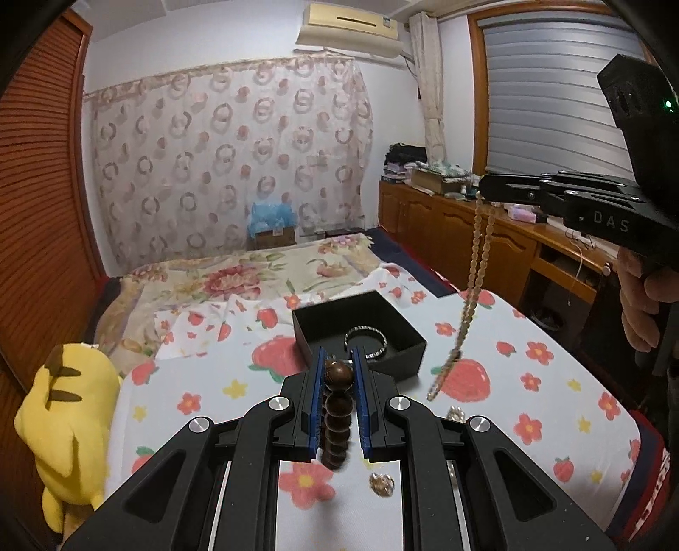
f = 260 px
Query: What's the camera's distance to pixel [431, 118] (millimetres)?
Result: 1734 mm
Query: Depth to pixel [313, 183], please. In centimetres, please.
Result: 201.2 cm
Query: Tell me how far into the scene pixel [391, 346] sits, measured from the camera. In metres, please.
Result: 0.359 m
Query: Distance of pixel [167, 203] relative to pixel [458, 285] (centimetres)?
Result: 219.5 cm
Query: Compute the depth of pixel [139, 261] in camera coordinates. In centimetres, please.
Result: 168.3 cm
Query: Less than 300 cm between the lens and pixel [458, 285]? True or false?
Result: true
